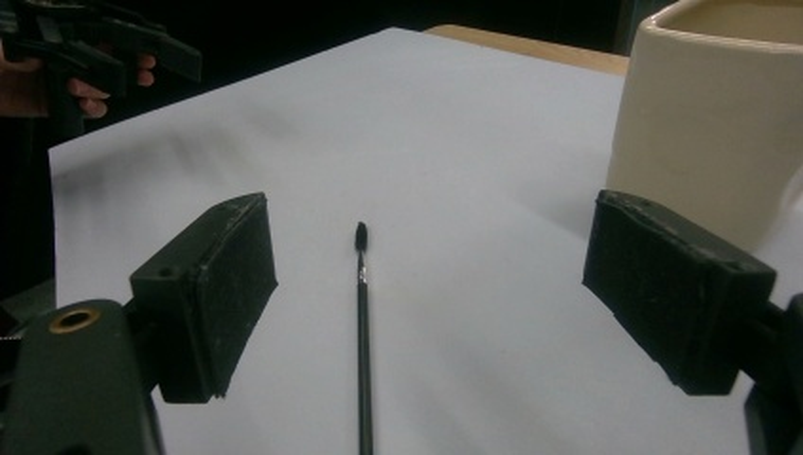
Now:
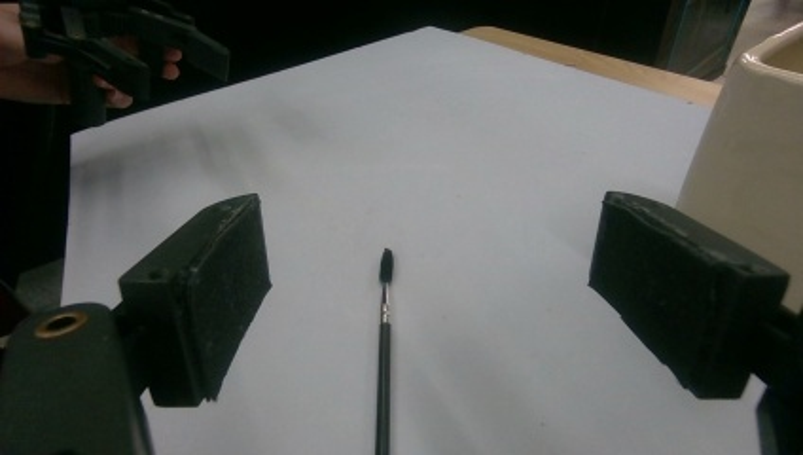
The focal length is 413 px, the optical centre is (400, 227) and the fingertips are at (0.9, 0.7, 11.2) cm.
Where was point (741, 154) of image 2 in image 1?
[655, 120]
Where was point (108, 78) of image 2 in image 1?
[85, 78]
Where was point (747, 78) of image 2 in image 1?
[645, 42]
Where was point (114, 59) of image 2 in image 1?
[91, 59]
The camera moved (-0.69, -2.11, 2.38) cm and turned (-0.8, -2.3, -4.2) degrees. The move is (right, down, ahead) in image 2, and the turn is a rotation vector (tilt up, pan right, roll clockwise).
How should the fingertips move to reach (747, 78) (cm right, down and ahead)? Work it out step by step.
Same point in image 1: (645, 42)
Lens distortion: small
Corrected for the turn = (645, 42) rotated by (0.8, 2.3, 4.2) degrees = (683, 50)
Disparity in x = 683 - 747 = -64 px
Pixels from centre = 683 - 400 = 283 px
Depth = (focal length · move right - pixels from centre · move ahead) / disparity = (413 · (-0.69) - 283 · 2.38) / (-64) = (-284.97 - 673.54) / (-64) = -958.51 / (-64) = 15.0 cm
Right of the camera = (x - centre x) · depth / focal length = (747 - 400) · 15.0 / 413 = 12.6 cm
Down from the camera = (y - centre y) · depth / focal length = (78 - 227) · 15.0 / 413 = -5.4 cm
From the fingertips = (right, down, depth) - fingertips = (12.6, -5.4, 15.0) - (0.9, 0.7, 11.2) = (11.7, -6.1, 3.8) cm
Would closing now pinch that exact spot? no
